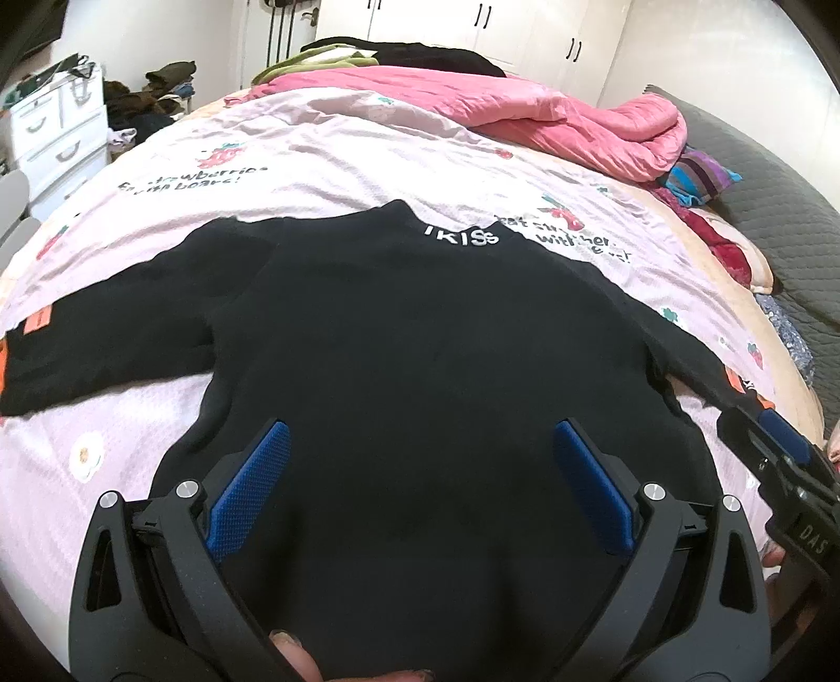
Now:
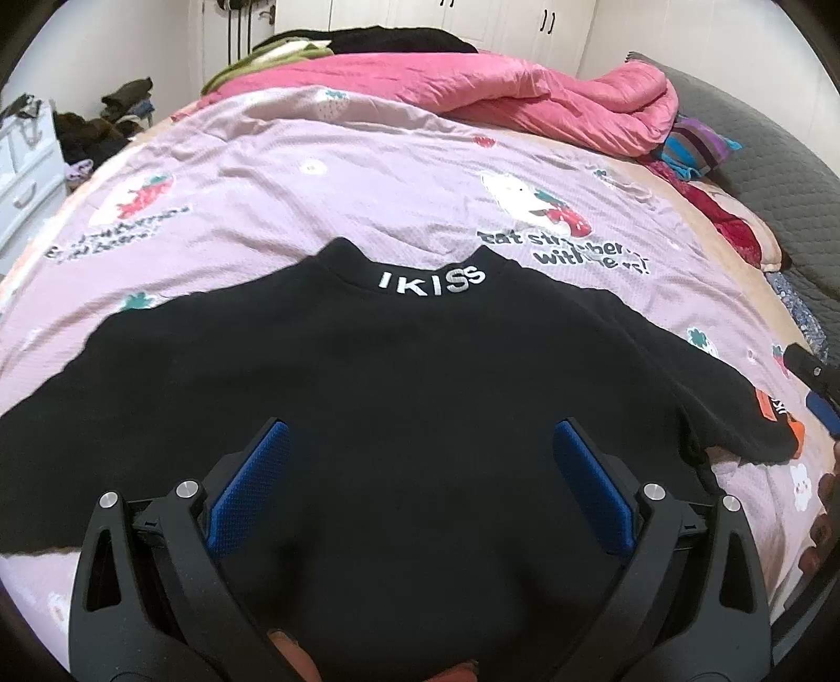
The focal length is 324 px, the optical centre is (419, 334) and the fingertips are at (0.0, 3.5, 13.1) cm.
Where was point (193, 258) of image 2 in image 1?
[278, 200]
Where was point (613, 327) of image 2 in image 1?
[594, 288]
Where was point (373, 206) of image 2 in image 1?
[416, 187]
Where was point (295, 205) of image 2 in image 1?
[360, 176]
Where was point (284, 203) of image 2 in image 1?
[350, 174]
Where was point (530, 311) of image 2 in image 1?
[530, 264]
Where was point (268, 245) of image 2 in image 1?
[341, 199]
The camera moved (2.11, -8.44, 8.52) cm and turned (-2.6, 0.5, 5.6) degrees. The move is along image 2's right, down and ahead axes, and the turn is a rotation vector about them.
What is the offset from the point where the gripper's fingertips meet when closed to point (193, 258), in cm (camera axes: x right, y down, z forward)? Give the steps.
Same point in image 1: (278, 200)
Lens distortion: too large to triangulate
Depth ≈ 22.9 cm
Right of the camera ≈ -19.9 cm
Down from the camera ≈ -6.7 cm
Offset = (right, down, depth) - fingertips = (-19.9, -6.7, 22.9) - (0.0, 3.5, 13.1) = (-19.9, -10.2, 9.8) cm
Is that point where the fingertips would close? no
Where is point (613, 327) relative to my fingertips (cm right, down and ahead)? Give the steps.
Same point in image 1: (594, 288)
Lens distortion: too large to triangulate
Depth ≈ 23.5 cm
Right of the camera ≈ 16.1 cm
Down from the camera ≈ -0.6 cm
Offset = (right, down, depth) - fingertips = (16.1, -0.6, 23.5) - (0.0, 3.5, 13.1) = (16.1, -4.1, 10.4) cm
Is that point where the fingertips would close? no
